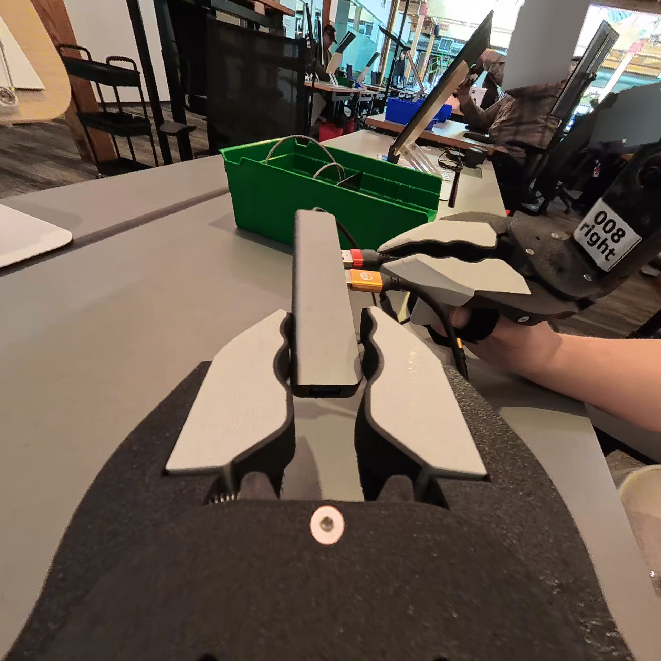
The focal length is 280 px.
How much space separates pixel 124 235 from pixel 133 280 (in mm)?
107

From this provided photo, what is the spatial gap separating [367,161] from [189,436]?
535 mm

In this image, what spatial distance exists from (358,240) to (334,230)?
21.4 cm

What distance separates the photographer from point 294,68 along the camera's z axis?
4.260 ft

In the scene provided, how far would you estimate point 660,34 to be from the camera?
12.954ft

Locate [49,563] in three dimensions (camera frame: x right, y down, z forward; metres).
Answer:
(-0.140, 0.116, 0.138)

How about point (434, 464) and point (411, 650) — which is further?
point (434, 464)

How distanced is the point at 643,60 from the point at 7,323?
7429 millimetres

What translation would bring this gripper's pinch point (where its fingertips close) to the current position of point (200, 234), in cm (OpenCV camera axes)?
(-18.6, -13.0, 25.5)

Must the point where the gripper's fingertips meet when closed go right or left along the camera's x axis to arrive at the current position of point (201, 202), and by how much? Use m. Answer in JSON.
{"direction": "left", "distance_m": 0.221}

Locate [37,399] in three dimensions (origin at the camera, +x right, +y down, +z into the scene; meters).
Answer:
(-0.205, 0.048, 0.195)

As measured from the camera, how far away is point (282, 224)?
1.302 feet

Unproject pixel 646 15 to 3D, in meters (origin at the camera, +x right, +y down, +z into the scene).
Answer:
(4.447, -4.428, 3.901)

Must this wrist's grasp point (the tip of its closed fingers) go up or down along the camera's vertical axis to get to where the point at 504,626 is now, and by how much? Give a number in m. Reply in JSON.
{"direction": "down", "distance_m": 0.050}

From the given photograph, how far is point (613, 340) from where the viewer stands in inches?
10.74

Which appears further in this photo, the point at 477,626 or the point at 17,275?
the point at 17,275

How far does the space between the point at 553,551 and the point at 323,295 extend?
10.8cm

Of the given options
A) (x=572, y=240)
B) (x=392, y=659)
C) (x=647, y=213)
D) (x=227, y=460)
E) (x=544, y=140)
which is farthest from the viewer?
(x=544, y=140)

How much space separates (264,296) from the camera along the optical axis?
0.32 meters

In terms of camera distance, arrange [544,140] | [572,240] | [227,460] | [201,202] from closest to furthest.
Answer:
[227,460], [572,240], [201,202], [544,140]

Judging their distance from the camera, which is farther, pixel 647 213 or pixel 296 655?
pixel 647 213

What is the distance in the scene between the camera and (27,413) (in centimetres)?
18.7

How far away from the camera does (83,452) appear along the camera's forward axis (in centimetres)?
17.6

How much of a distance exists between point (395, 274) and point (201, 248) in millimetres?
305

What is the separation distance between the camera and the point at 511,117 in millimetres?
1707

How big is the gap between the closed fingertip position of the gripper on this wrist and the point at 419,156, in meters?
1.05

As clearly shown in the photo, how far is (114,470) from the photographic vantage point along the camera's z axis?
0.200 ft
